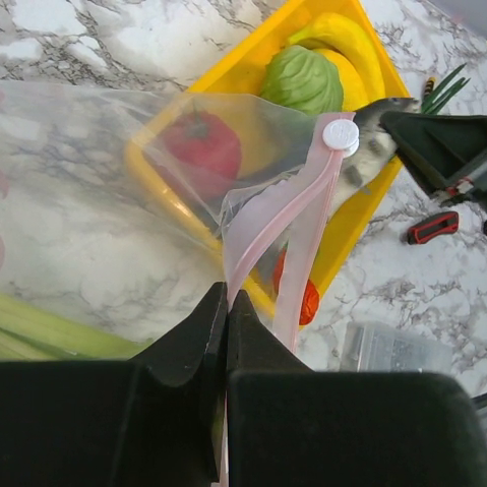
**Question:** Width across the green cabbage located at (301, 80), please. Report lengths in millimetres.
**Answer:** I'd put it at 87 mm.

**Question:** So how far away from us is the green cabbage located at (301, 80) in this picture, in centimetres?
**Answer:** That's 39.5 cm.

